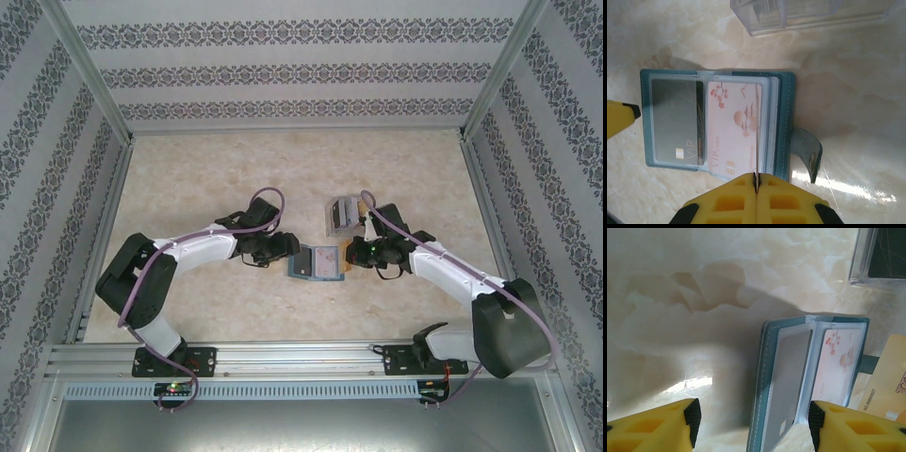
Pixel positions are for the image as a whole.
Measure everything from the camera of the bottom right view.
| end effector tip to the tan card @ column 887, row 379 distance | 144 mm |
